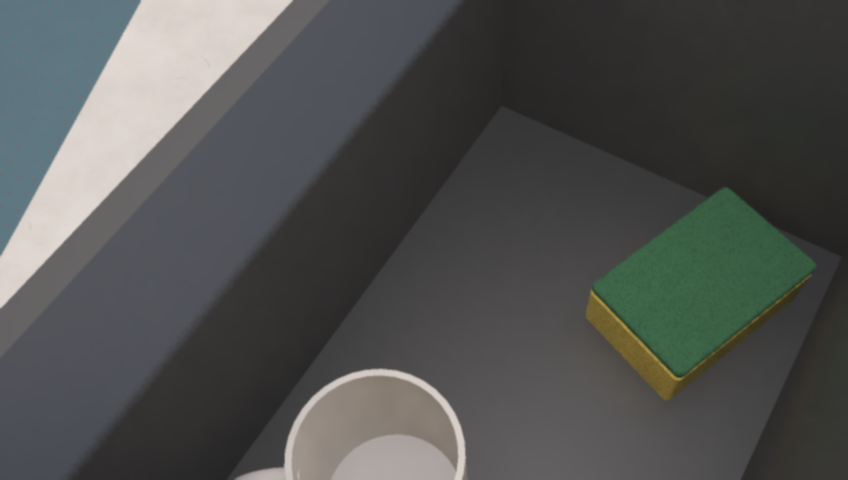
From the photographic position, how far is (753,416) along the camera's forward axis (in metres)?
0.458

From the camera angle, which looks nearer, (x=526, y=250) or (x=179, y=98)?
(x=526, y=250)

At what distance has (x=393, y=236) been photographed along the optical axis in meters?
0.511

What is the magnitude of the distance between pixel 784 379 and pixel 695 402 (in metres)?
0.052

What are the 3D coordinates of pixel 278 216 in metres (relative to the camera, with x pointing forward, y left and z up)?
(0.377, 0.065, 0.011)

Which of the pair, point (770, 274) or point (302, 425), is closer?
point (302, 425)

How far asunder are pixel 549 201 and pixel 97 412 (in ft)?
1.015

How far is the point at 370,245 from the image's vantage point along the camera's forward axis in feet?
1.595

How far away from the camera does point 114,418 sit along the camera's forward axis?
0.336m

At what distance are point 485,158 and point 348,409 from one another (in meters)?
0.214

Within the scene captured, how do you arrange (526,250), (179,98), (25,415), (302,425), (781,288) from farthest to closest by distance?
(179,98) > (526,250) > (781,288) > (302,425) > (25,415)

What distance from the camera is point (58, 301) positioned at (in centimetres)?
27.6

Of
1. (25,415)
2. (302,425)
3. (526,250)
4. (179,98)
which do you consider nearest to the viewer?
(25,415)

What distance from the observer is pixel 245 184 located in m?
0.342

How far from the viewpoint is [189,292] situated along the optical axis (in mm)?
342

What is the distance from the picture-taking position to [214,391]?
1.312ft

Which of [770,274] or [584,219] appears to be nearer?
[770,274]

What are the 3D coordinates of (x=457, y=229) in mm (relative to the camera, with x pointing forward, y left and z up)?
(530, -21, 7)

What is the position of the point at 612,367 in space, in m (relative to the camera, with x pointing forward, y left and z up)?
(0.477, -0.107, -0.072)

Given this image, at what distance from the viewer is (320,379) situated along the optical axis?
0.485 metres

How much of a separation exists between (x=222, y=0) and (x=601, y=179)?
32.7 cm

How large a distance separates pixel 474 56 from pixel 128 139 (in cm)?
25.7

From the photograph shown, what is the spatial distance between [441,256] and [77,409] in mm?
257
